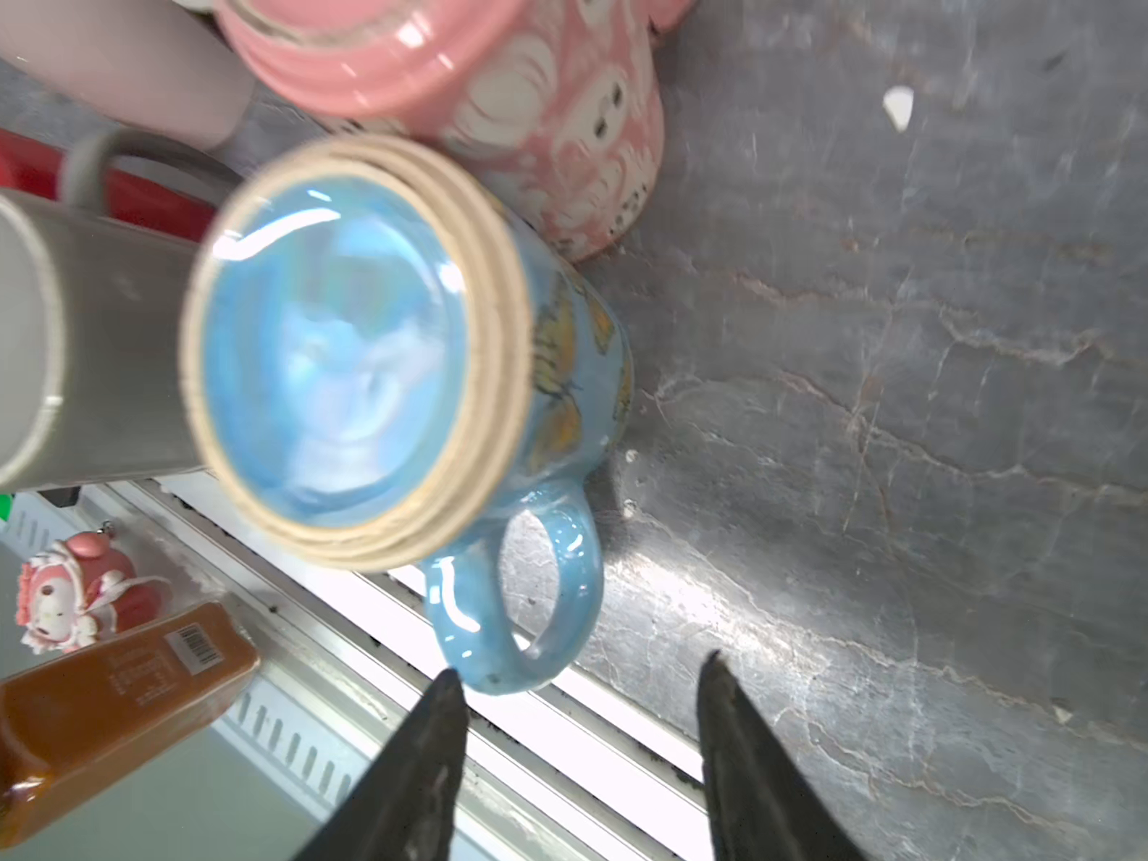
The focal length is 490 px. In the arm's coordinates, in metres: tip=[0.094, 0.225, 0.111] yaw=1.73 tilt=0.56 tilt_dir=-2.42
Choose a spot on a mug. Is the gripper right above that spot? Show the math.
Mug: at (408, 363)
Spot straight below the gripper: (657, 553)
Gap right in the image ≈ -0.030 m
Gap up in the image ≈ 0.060 m
Image right, in the arm's axes = (cos(yaw), sin(yaw)) = (cos(1.73), sin(1.73)) = (-0.159, 0.987)
Image up, in the arm's axes = (-sin(yaw), cos(yaw)) = (-0.987, -0.159)
Move = gap right × image right + gap up × image up = -0.030 × (-0.159, 0.987) + 0.060 × (-0.987, -0.159) = (-0.054, -0.039) m
Target = tip + move = (0.094, 0.225) + (-0.054, -0.039) = (0.040, 0.186) m
Distance to move = √((-0.054)² + (-0.039)²) = 0.067 m
Lined up (within 0.02 m)? 0.067 ≥ 0.02, so no
